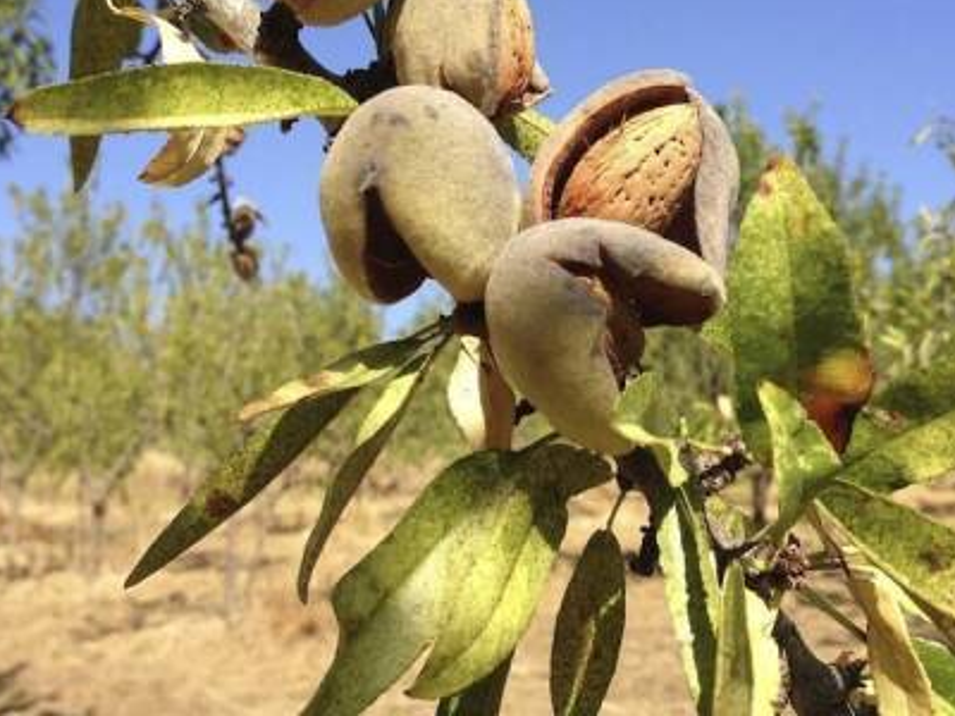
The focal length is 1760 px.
grip width for the leaf with brown spot at <793, 311> (cm) = 2.4
